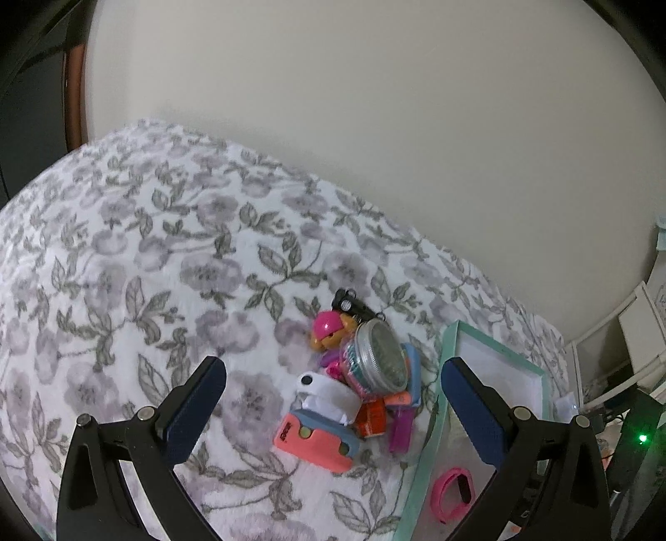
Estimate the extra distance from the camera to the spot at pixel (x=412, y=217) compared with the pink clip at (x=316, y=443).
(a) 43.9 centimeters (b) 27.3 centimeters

(b)

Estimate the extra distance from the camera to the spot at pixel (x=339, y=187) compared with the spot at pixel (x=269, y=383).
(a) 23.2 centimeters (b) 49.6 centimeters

(a)

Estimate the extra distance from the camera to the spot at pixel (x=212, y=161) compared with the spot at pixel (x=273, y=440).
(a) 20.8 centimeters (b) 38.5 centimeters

(a)

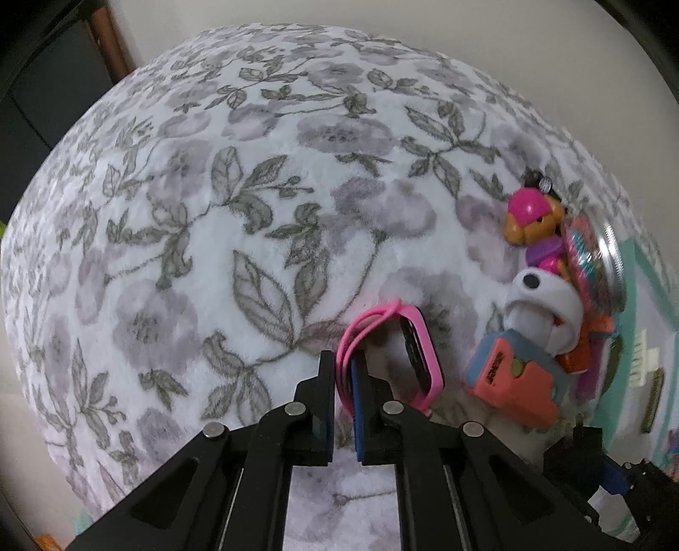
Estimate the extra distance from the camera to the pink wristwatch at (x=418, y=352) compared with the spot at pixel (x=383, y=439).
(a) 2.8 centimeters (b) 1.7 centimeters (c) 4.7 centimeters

(c)

